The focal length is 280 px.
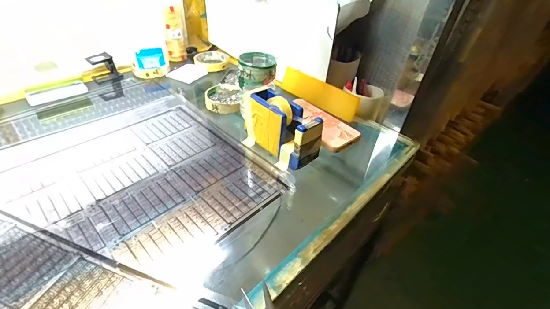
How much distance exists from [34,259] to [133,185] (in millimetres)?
129

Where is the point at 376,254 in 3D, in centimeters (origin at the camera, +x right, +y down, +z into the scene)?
(36.4, 36.1, 102.5)

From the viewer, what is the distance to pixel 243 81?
0.49 m

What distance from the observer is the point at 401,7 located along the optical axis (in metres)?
0.54

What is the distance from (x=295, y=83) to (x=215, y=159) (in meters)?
0.28

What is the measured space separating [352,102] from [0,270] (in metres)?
0.55

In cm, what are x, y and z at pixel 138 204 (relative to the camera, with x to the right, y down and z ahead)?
(-17.8, 6.4, 36.9)

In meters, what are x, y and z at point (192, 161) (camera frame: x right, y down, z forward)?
(-0.127, 0.011, 0.438)

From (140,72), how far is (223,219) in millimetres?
468

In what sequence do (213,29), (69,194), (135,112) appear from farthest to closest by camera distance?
(213,29) → (135,112) → (69,194)

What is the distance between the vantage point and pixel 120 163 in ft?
1.40

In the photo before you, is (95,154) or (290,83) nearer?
(95,154)

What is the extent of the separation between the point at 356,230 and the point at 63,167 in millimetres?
897

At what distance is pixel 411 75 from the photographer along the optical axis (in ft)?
1.61

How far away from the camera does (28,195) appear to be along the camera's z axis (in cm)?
36.9

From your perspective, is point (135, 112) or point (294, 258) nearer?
point (294, 258)

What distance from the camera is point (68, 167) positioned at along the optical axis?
41.4 cm

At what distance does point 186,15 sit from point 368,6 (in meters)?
0.51

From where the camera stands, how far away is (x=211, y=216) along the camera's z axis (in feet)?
1.18

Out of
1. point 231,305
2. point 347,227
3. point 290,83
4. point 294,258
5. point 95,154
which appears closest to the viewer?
point 231,305

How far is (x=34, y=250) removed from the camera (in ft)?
1.02

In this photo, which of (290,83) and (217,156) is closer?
(217,156)

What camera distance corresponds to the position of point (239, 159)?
0.45 metres
